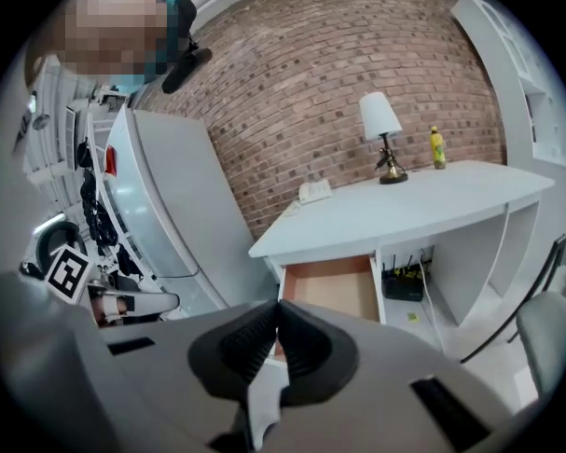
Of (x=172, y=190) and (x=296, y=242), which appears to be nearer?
(x=296, y=242)

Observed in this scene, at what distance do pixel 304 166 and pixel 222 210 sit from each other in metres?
0.56

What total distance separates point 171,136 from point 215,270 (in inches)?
28.98

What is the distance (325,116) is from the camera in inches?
25.80

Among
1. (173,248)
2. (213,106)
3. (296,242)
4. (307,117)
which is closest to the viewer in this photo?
(296,242)

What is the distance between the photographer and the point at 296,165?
32.04 inches

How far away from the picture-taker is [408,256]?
0.75 metres

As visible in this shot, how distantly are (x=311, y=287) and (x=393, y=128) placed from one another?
2.267 ft

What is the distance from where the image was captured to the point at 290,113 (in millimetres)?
693

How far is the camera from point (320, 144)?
2.391 feet

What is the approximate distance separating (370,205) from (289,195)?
56.7cm

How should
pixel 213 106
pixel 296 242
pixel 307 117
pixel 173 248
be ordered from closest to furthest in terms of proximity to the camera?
1. pixel 296 242
2. pixel 173 248
3. pixel 307 117
4. pixel 213 106

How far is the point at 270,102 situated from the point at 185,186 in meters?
0.69

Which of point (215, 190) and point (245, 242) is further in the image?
point (245, 242)

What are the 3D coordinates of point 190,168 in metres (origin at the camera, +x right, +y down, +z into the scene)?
(-0.490, -0.312, 0.640)

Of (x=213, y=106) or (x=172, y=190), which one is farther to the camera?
(x=213, y=106)

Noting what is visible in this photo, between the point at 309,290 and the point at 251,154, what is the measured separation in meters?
0.85

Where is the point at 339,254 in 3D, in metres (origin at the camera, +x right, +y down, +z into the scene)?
(0.158, 0.079, 0.371)

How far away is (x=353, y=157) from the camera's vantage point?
2.328 feet

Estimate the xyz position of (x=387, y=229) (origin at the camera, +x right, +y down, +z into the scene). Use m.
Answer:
(0.222, 0.006, 0.260)

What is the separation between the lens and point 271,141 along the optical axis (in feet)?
2.58

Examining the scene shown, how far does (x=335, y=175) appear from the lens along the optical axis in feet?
2.56

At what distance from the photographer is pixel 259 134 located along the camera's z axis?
2.579 ft
